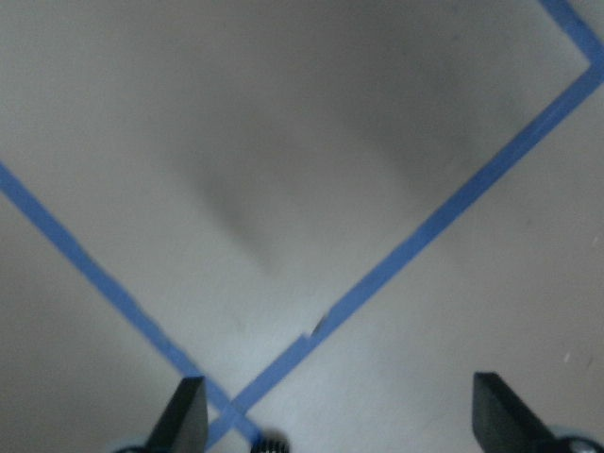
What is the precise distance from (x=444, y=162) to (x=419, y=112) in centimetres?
2.7

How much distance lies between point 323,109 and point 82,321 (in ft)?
0.508

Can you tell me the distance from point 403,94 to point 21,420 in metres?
0.249

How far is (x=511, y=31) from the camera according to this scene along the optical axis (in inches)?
7.95

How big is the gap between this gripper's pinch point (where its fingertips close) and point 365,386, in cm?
7.2

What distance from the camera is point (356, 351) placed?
222 millimetres

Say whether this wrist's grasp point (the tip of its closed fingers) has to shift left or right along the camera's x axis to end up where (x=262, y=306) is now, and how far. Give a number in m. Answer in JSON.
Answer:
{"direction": "left", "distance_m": 0.032}

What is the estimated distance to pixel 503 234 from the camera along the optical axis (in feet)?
0.710

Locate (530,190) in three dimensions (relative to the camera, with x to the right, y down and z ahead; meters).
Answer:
(0.111, -0.019, 0.214)

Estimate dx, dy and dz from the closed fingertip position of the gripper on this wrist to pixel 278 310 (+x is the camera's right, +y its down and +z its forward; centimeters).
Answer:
(-2.4, -1.7, 5.7)

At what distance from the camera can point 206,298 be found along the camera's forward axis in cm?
21.5

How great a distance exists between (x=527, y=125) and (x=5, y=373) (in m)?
0.283

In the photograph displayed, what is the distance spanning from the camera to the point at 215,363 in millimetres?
220

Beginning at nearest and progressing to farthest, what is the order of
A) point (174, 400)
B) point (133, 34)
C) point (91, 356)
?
point (174, 400)
point (133, 34)
point (91, 356)

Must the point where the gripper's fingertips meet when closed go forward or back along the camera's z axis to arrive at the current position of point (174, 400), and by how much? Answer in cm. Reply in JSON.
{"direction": "back", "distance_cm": 3.2}

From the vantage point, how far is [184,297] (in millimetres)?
214

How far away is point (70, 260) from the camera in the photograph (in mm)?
209

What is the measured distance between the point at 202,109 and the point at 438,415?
194 mm

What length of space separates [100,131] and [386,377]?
0.601 feet

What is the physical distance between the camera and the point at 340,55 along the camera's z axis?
20.0 cm

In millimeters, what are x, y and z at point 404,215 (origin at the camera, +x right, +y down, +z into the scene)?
(49, -6, 213)

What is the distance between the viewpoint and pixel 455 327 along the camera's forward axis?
22.2 cm

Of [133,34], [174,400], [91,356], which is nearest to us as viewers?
[174,400]

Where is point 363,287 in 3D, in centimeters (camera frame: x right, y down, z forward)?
(3.0, 2.9, 21.7)

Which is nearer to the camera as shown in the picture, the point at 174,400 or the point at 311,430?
the point at 174,400

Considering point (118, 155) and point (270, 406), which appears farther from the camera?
point (270, 406)

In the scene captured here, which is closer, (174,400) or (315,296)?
(174,400)
